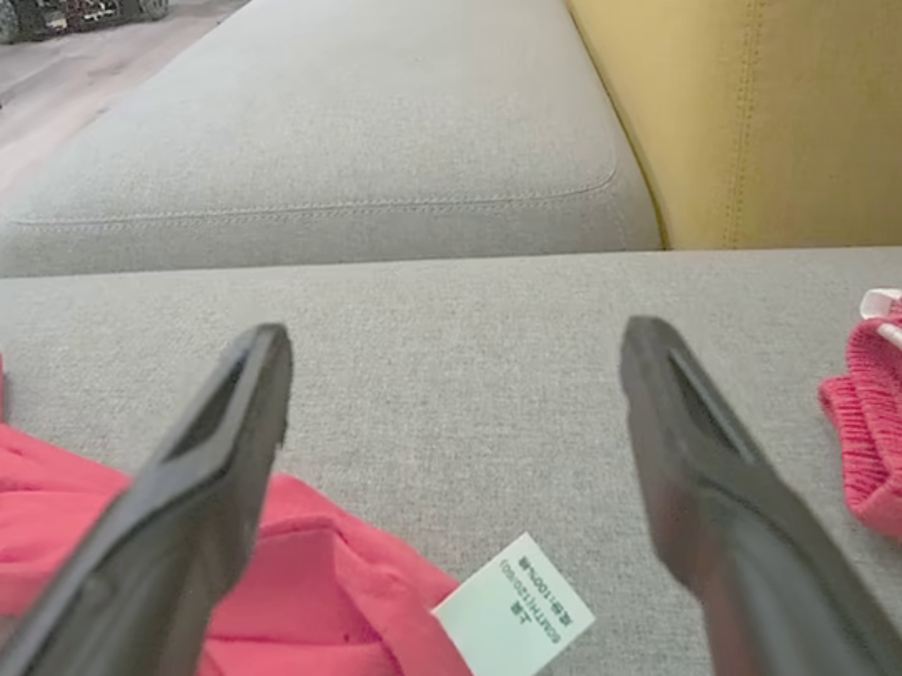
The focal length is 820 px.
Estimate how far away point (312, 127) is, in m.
0.712
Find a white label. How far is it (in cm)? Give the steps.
Location: (513, 616)
Endpoints: (464, 658), (564, 577)
Apparent size = sqrt((564 - 464)^2 + (658 - 577)^2) = 129 px
Physical size: about 3.0 cm
Distance = focal length * physical size / apparent size = 820 * 3.0 / 129 = 19.1 cm
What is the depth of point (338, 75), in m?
0.832
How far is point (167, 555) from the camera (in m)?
0.074
